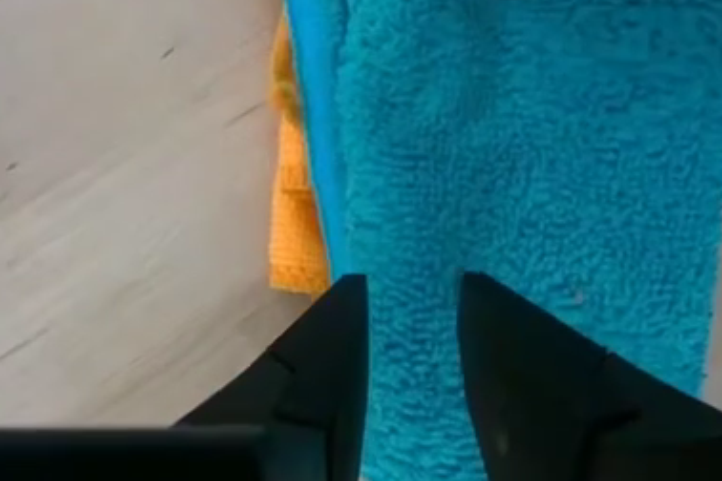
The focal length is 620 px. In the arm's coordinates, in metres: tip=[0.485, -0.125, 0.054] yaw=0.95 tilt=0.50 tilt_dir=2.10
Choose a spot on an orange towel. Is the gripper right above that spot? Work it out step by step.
Orange towel: pixel (297, 245)
Going straight down, the gripper lands at: (384, 300)
Error right in the picture ≈ -0.013 m
Error up in the picture ≈ 0.012 m
Picture right, in the arm's axes = (cos(yaw), sin(yaw)) = (cos(0.95), sin(0.95)) = (0.582, 0.813)
Picture up, in the arm's axes = (-sin(yaw), cos(yaw)) = (-0.813, 0.582)
Move = error right * picture right + error up * picture up = -0.013 * (0.582, 0.813) + 0.012 * (-0.813, 0.582) = (-0.017, -0.004) m
New position = tip + move = (0.485, -0.125) + (-0.017, -0.004) = (0.468, -0.129) m
Length of the move = sqrt((-0.017)^2 + (-0.004)^2) = 0.017 m
Lined up (within 0.02 m)? 0.017 < 0.02, so yes
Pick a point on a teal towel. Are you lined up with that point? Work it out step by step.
Teal towel: pixel (522, 115)
Going straight down, the gripper lands at: (384, 300)
Error right in the picture ≈ 0.026 m
Error up in the picture ≈ 0.037 m
Picture right, in the arm's axes = (cos(yaw), sin(yaw)) = (cos(0.95), sin(0.95)) = (0.582, 0.813)
Picture up, in the arm's axes = (-sin(yaw), cos(yaw)) = (-0.813, 0.582)
Move = error right * picture right + error up * picture up = 0.026 * (0.582, 0.813) + 0.037 * (-0.813, 0.582) = (-0.015, 0.043) m
New position = tip + move = (0.485, -0.125) + (-0.015, 0.043) = (0.470, -0.082) m
Length of the move = sqrt((-0.015)^2 + 0.043^2) = 0.046 m
Lined up (within 0.02 m)? 0.046 >= 0.02, so no
